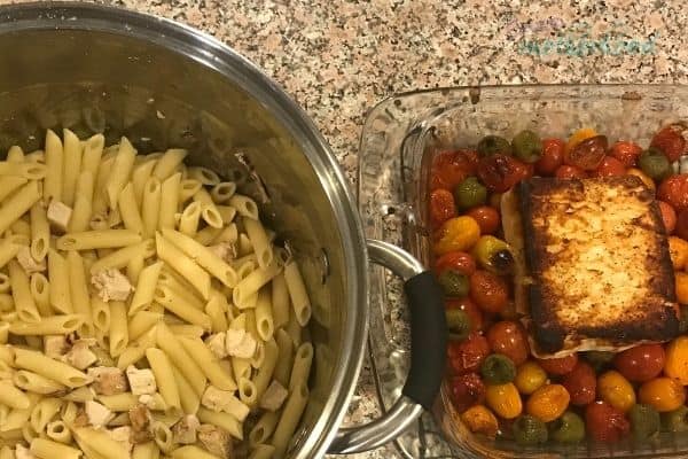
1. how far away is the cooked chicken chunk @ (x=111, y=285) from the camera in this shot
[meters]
About 0.707 m.
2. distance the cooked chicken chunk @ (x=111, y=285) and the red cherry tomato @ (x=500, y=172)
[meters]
About 0.238 m.
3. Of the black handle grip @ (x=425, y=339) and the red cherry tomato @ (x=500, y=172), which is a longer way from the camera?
The red cherry tomato.
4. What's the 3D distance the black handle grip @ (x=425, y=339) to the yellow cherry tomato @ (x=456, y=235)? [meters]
About 0.107 m.
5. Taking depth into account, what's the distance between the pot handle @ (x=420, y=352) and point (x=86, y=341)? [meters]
About 0.192 m.
